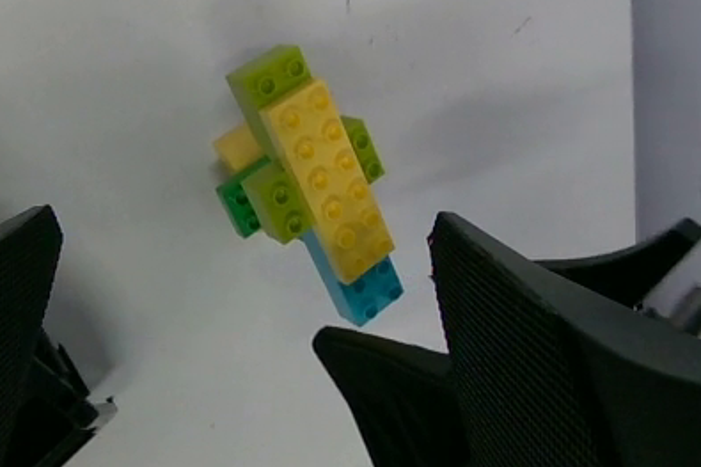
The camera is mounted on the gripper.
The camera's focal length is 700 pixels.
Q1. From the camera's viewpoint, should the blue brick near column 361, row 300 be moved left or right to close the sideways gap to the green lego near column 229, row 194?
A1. left

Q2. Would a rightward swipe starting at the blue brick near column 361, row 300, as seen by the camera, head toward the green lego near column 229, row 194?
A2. no

